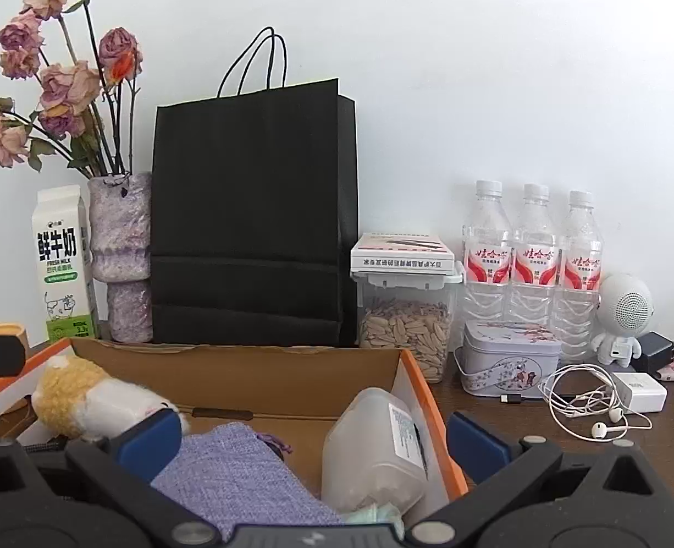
Operator: Which has the larger depth value, point (47, 304) or the translucent plastic bottle seen at (373, 450)?
a: the translucent plastic bottle seen at (373, 450)
b: point (47, 304)
Robot: b
Operator: Which has the larger depth value, point (607, 37) or the purple cloth pouch seen at (232, 470)?
a: point (607, 37)
b: the purple cloth pouch seen at (232, 470)
Robot: a
Operator: Which has the larger depth value, point (414, 462) or point (346, 229)?
a: point (346, 229)
b: point (414, 462)
Robot: a
Operator: Find the distance between point (393, 301) and the camera.
a: 211 mm
b: 428 mm
Robot: b
